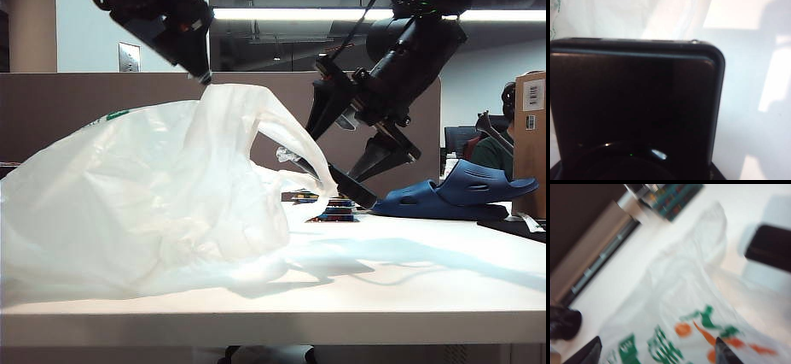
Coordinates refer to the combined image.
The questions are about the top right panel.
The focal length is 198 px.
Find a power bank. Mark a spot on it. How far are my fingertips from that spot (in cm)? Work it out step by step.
Where the fingertips would meet: pixel (635, 163), depth ≈ 9.6 cm
Power bank: pixel (632, 113), depth ≈ 7.8 cm
Forward = object depth - fingertip depth = 7.8 - 9.6 = -1.8 cm
Right of the fingertips ≈ 0.0 cm
Down from the fingertips ≈ -2.6 cm
Total distance = sqrt(forward^2 + right^2 + down^2) = sqrt((-1.8)^2 + 0.0^2 + (-2.6)^2) = 3.2 cm
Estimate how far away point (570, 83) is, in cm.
7.7
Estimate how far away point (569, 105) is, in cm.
8.0
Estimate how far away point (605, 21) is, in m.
0.231
